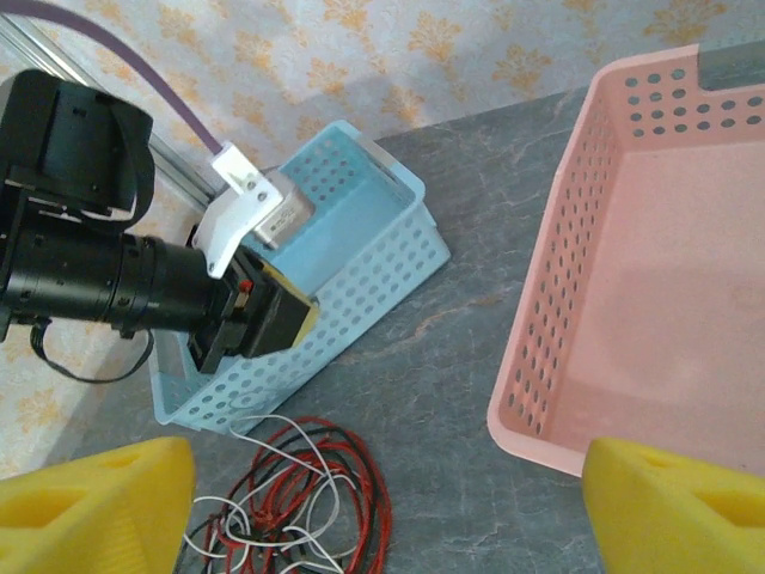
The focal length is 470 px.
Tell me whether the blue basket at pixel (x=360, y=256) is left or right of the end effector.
left

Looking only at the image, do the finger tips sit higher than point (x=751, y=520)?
Yes.

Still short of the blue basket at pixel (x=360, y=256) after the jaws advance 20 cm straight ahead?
Yes.

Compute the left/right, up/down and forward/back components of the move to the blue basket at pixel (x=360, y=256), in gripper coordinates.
Left by 2.2 cm, then down by 7.2 cm, then forward by 27.6 cm.

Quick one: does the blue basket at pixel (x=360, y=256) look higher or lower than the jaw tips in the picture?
Higher.

